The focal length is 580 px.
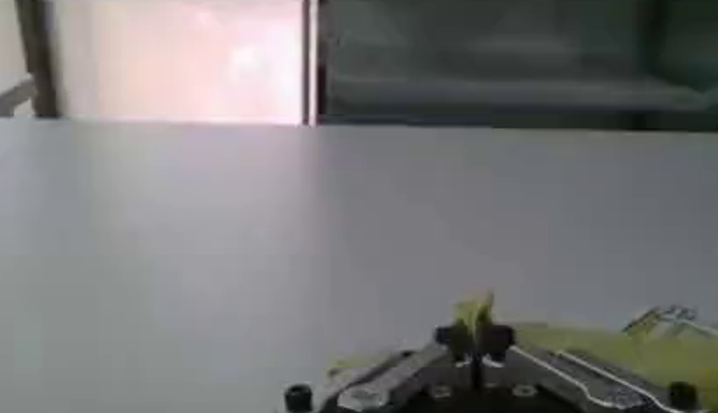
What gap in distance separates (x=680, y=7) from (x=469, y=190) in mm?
1302

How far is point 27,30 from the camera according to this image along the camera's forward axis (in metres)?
1.611

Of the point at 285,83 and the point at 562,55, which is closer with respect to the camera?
the point at 562,55

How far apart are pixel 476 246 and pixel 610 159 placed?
10.64 inches

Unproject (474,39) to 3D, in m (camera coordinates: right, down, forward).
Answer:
(0.308, -0.441, 1.496)

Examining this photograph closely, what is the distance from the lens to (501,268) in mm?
348

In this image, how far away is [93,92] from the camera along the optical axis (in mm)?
1701

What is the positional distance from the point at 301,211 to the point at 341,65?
89.5cm

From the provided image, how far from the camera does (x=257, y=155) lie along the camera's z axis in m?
0.520

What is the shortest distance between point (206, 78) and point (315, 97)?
29.65 inches

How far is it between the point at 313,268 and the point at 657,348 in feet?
0.620

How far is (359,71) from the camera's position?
122.0 cm

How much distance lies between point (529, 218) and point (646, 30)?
1.385 m

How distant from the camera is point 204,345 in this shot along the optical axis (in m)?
0.276

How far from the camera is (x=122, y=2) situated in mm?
1614

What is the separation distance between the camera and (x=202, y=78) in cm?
169.4

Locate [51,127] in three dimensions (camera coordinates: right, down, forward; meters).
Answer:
(-0.279, -0.073, 0.571)

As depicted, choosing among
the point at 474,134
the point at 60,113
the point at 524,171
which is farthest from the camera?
the point at 60,113

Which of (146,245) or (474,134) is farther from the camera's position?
(474,134)

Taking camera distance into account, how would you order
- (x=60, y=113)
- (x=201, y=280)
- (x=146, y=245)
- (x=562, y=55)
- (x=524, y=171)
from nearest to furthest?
1. (x=201, y=280)
2. (x=146, y=245)
3. (x=524, y=171)
4. (x=562, y=55)
5. (x=60, y=113)

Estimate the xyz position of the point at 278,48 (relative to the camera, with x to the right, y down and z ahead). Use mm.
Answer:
(-222, -446, 1666)

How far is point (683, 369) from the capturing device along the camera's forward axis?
228 millimetres

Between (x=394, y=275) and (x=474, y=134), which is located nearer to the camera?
(x=394, y=275)
